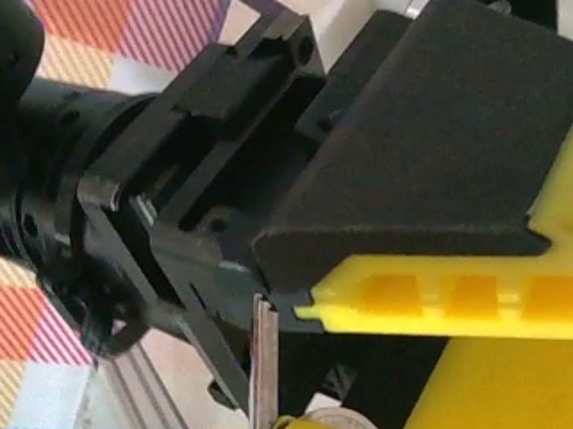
What's the camera's distance to the key near (x=265, y=360) (m)?
Answer: It's about 0.101 m away.
Is the point at (x=488, y=40) farther from the camera than the point at (x=68, y=75)?
Answer: No.
Based on this photo, what's the distance between the point at (x=422, y=313) and the key near (x=265, y=360) (m)?
Answer: I'd say 0.024 m.
Which is the more distant of the point at (x=550, y=319) and the point at (x=272, y=100)?
Answer: The point at (x=272, y=100) sits farther back.
How far does the camera sit from the point at (x=422, y=313) (m)?
Answer: 0.105 m from the camera.
